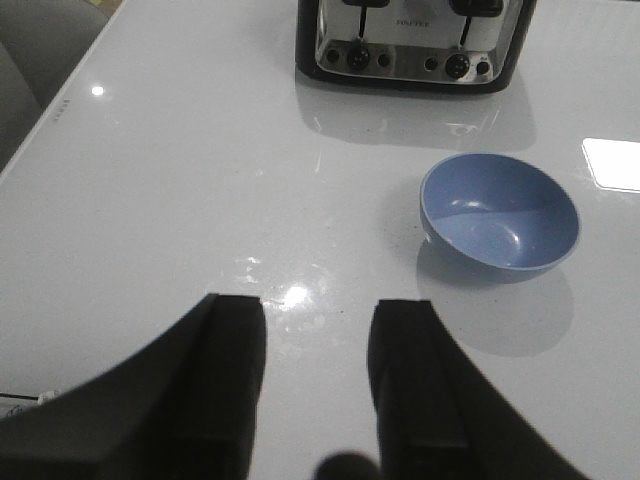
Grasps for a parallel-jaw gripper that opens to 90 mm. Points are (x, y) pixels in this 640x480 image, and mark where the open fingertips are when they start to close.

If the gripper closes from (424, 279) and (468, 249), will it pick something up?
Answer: Yes

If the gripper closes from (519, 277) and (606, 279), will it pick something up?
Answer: No

